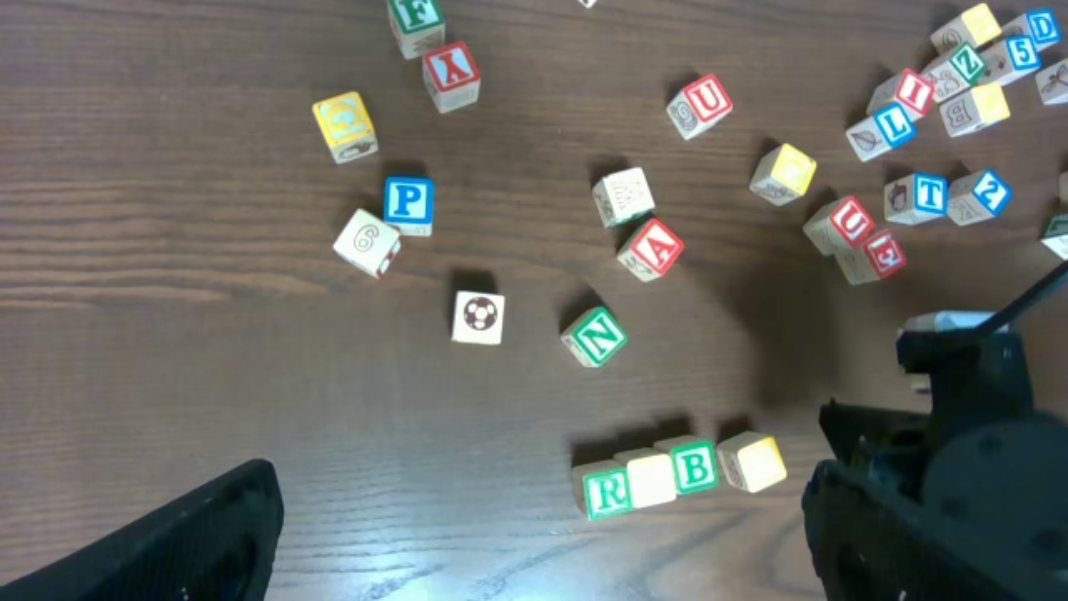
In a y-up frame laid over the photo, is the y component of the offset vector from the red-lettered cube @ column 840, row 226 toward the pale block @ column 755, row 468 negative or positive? Negative
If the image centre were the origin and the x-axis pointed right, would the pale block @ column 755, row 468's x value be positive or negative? Positive
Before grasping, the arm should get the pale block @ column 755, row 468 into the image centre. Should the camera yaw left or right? Right
